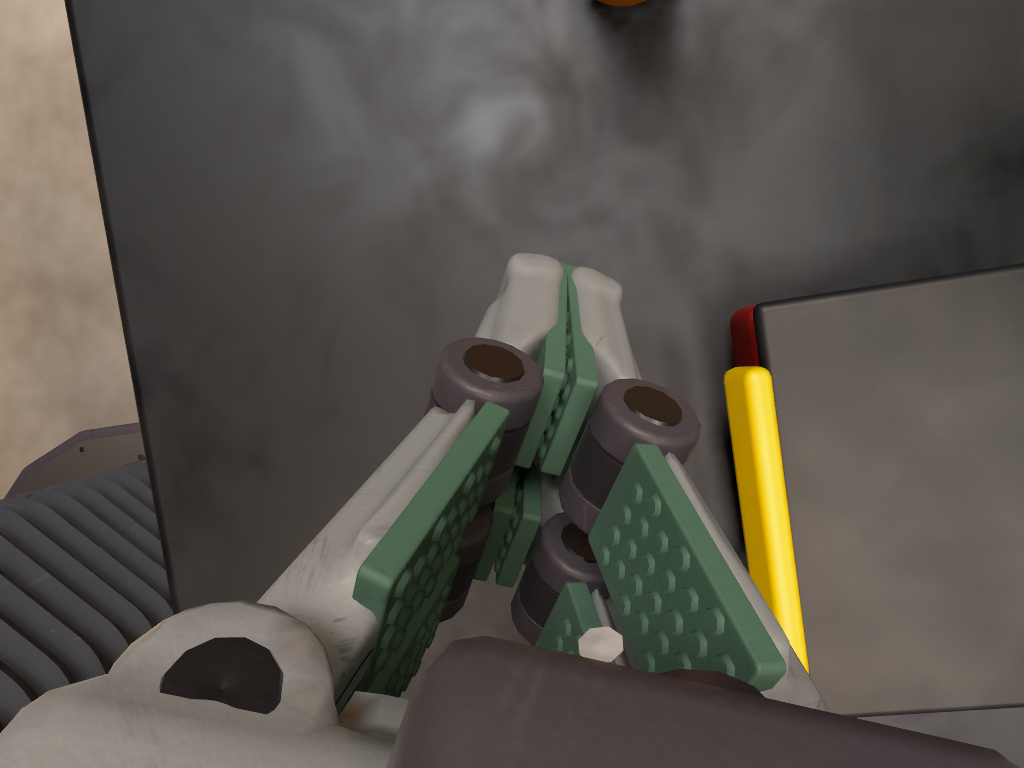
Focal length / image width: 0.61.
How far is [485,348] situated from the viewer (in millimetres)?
94

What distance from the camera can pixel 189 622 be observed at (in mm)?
49

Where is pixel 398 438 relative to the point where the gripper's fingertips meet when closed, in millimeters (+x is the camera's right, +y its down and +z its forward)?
(-65, 26, 204)

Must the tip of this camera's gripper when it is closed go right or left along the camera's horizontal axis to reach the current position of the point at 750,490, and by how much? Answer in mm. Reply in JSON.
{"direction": "right", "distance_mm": 92}

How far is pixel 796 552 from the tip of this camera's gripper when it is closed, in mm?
187

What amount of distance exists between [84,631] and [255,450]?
462 mm

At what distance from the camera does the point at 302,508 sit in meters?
0.348

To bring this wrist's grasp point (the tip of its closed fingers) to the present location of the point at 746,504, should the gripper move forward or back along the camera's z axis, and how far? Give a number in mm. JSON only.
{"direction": "forward", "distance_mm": 127}

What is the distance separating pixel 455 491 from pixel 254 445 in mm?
309

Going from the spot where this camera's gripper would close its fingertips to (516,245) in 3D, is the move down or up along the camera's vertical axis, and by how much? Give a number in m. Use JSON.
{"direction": "up", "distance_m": 0.074}

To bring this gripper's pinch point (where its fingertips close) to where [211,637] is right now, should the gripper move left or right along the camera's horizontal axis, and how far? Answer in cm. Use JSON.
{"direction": "left", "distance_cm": 2.7}

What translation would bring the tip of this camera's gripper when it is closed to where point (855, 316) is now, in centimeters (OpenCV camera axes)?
(13.4, -3.0, 12.2)

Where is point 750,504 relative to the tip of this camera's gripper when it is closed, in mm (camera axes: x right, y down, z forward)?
(93, 46, 124)

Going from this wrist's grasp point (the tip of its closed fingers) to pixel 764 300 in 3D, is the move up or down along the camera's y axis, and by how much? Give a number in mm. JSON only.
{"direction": "up", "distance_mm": 44}

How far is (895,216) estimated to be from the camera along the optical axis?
1.012ft

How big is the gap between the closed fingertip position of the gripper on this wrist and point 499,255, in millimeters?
205

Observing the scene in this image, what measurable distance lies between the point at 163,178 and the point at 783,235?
1.066 ft

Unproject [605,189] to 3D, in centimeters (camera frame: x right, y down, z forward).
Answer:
(4.7, -9.8, 32.1)

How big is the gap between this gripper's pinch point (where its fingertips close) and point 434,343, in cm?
20.6

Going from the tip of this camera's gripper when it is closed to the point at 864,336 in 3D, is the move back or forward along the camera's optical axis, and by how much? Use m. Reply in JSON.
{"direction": "forward", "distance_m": 0.122}
